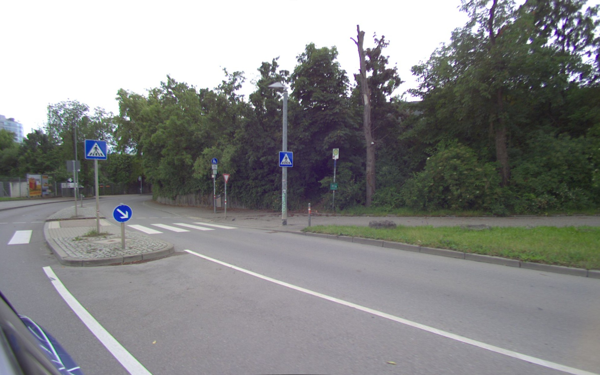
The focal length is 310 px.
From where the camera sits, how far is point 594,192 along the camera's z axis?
13.1 meters

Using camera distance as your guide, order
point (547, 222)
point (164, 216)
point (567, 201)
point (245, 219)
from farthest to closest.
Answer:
point (164, 216), point (245, 219), point (567, 201), point (547, 222)

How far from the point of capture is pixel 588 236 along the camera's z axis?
732 centimetres

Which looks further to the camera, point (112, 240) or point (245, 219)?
point (245, 219)

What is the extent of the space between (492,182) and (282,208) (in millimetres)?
11138

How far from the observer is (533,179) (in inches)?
534

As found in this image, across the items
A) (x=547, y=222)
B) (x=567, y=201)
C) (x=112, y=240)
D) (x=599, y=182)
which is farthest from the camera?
(x=567, y=201)

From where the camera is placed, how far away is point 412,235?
8.65 meters

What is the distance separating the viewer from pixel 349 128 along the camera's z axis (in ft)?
63.0

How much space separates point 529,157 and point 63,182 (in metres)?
68.1

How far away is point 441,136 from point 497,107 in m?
3.25

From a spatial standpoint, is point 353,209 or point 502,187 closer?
point 502,187

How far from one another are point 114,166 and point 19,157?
1592 centimetres

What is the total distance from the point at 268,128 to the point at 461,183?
1186cm

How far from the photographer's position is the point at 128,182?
213 feet

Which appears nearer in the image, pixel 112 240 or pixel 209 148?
pixel 112 240

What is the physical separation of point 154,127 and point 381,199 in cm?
2184

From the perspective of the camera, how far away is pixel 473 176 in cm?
1356

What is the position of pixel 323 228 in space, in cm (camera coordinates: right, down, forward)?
(99, 143, 1090)

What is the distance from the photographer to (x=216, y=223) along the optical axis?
1633 centimetres

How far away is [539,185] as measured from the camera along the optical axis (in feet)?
43.7

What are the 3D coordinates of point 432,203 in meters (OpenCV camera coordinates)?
(6.43, 0.79, 14.55)

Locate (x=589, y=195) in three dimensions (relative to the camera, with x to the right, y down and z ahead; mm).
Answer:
(12077, 348, 12799)
